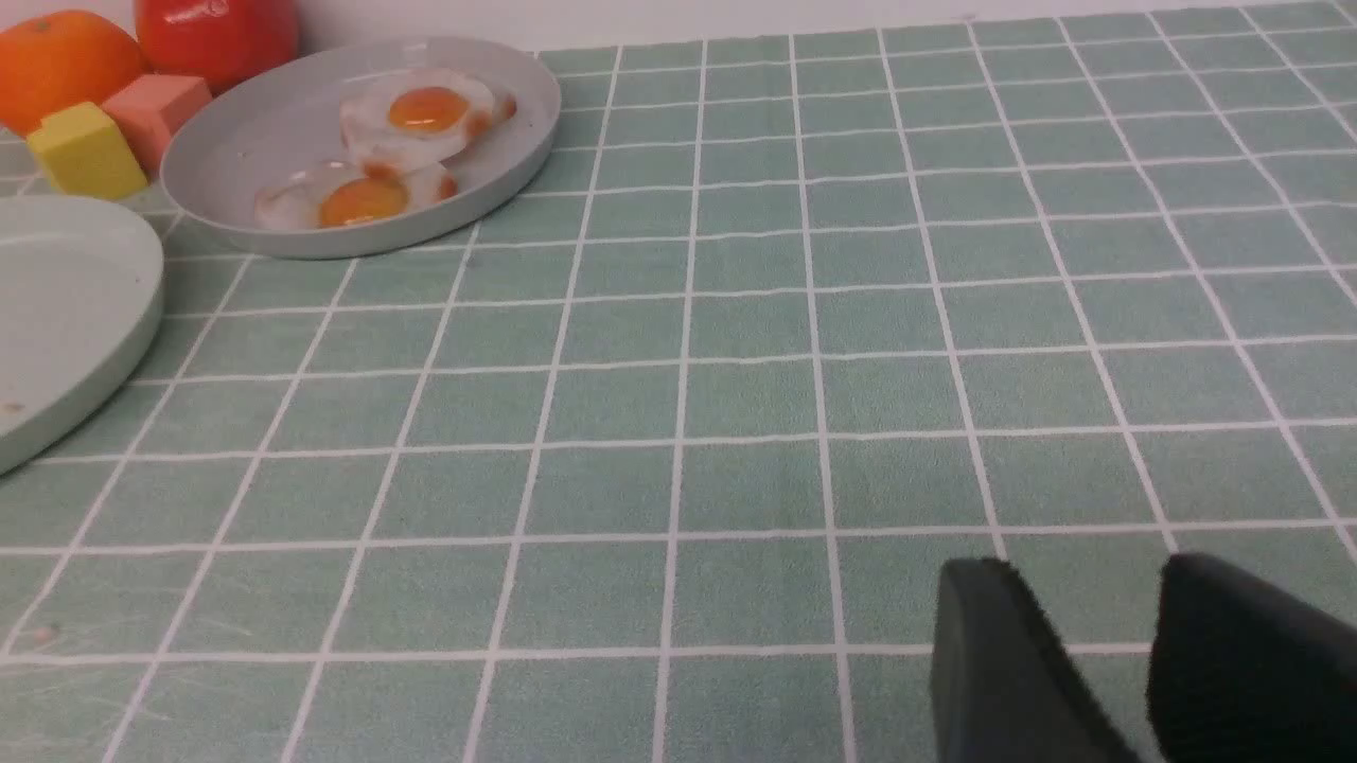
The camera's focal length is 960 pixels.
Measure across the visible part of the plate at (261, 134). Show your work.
Actual span ≈ 18.3 cm
Edge pixels: (165, 189), (560, 110)
Apparent span = √((560 − 165)² + (189 − 110)²) = 403 px
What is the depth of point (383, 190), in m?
0.431
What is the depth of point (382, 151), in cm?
44.3
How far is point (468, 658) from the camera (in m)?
0.268
